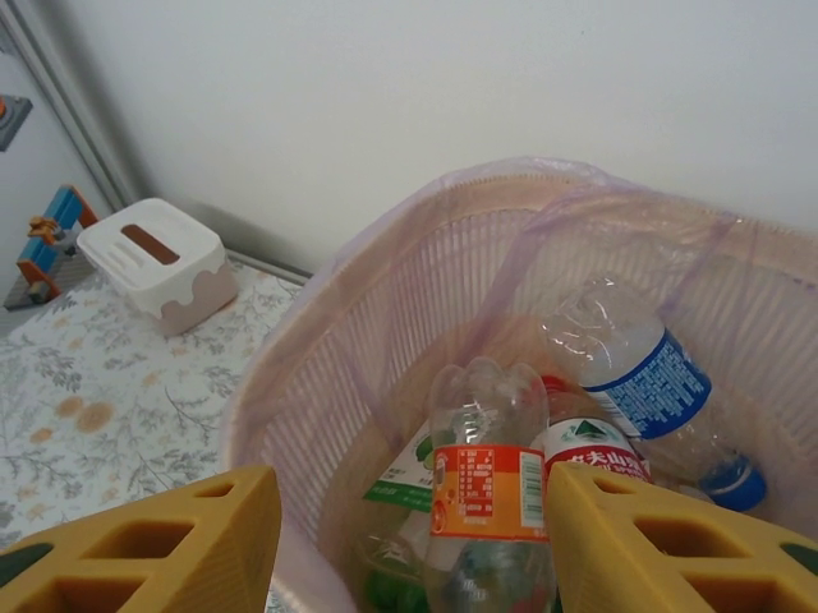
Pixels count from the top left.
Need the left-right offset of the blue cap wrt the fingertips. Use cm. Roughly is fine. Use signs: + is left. -19
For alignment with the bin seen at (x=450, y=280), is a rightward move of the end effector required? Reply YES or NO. YES
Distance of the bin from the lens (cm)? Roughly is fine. 31
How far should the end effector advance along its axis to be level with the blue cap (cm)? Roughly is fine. 14
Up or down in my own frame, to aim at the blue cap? down
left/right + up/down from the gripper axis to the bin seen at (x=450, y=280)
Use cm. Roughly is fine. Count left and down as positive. [-2, 5]
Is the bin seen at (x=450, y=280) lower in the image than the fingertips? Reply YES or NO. NO
